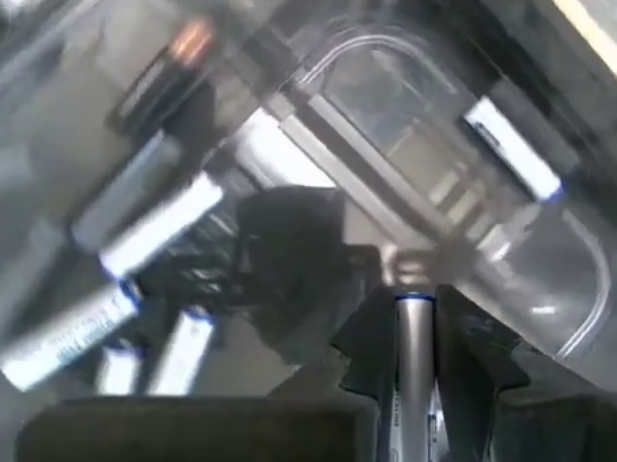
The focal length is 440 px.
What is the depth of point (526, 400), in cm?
6.0
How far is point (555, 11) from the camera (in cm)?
15.4
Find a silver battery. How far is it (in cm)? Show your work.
Pixel: (57, 343)
Edges: (59, 314), (83, 352)
Apparent size = √((83 - 59)² + (352 - 314)²) = 45 px
Physical size ≈ 1.4 cm
Depth = focal length × physical size / apparent size = 440 × 1.4 / 45 = 13.7 cm
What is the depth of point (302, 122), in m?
0.149
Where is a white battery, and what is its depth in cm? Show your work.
Pixel: (178, 364)
Edges: (165, 346), (202, 362)
Apparent size = √((202 - 165)² + (362 - 346)²) = 40 px
Physical size ≈ 1.3 cm
Depth = focal length × physical size / apparent size = 440 × 1.3 / 40 = 14.3 cm
